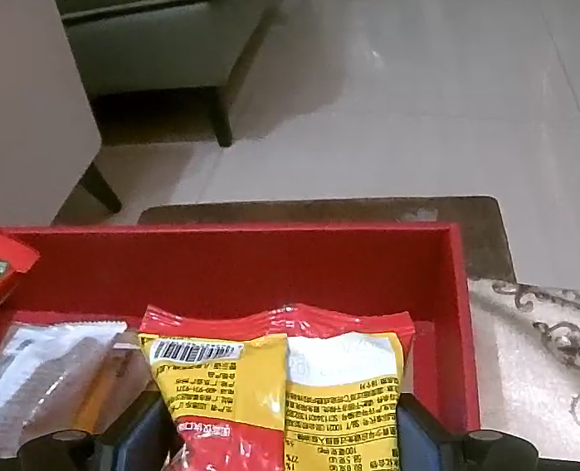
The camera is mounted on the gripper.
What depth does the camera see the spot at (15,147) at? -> around 634 mm
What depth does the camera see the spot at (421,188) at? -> around 859 mm
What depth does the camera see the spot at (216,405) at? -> around 129 mm
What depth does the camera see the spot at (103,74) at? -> around 866 mm
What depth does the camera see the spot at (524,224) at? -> around 777 mm
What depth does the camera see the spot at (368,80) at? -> around 1105 mm
